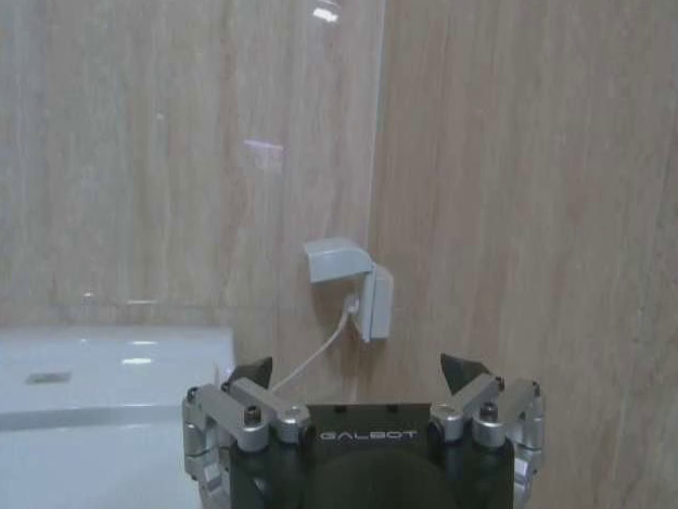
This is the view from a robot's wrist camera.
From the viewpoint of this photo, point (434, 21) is 452 mm away.
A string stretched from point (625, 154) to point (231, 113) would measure 510 mm.
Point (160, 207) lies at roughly 580 mm from the camera.
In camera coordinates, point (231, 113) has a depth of 565 mm.
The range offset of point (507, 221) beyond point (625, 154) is 96 mm.
